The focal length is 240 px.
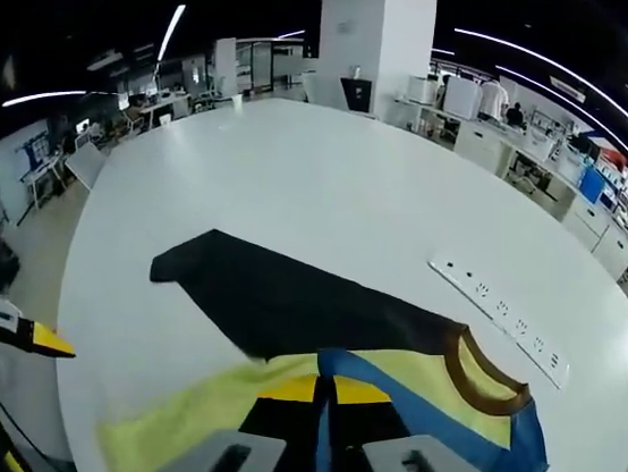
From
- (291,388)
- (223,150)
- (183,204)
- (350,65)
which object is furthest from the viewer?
(350,65)

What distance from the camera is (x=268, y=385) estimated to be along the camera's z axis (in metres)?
0.182

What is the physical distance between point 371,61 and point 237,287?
2601mm

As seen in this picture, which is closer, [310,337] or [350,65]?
[310,337]

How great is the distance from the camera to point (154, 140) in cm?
86.0

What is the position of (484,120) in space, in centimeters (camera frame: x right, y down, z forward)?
(180.1, -131.9, 188.0)

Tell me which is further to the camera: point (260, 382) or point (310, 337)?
point (310, 337)

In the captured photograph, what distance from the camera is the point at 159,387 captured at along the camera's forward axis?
0.167 metres

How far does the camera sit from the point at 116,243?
329 mm

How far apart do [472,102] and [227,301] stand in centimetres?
224.0

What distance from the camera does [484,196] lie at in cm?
48.9

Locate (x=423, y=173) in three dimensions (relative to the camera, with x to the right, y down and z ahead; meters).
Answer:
(0.273, -0.165, 0.546)

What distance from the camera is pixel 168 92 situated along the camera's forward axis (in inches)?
148.78

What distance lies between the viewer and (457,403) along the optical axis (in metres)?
0.157

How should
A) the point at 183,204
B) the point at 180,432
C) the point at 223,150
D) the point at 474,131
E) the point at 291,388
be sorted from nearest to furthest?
1. the point at 291,388
2. the point at 180,432
3. the point at 183,204
4. the point at 223,150
5. the point at 474,131

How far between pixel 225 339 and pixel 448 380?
234 millimetres

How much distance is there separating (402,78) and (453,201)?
8.116 ft

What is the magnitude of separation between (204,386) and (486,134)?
7.337 feet

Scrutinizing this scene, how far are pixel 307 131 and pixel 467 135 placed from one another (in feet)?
5.373

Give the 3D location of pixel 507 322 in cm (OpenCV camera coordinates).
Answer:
(26.0, 10.8, 22.7)

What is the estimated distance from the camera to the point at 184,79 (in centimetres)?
414.9

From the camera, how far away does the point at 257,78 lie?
4.949 metres
